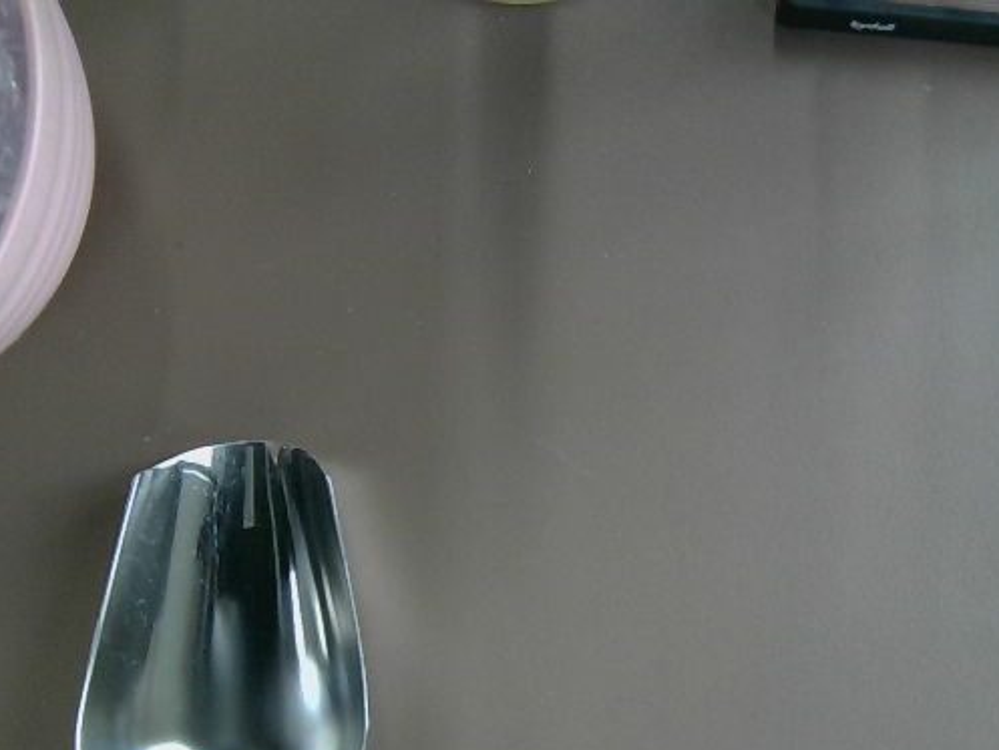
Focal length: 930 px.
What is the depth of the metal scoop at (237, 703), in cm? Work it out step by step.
Physical size ≈ 9.6 cm
Opposite edges: (87, 671), (364, 730)
Apparent size = sqrt((364 - 87)^2 + (730 - 671)^2) = 283 px
Depth = focal length * physical size / apparent size = 930 * 9.6 / 283 = 31.5 cm
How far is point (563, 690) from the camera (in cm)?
34.9
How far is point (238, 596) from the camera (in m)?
0.33
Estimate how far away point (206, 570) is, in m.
0.33
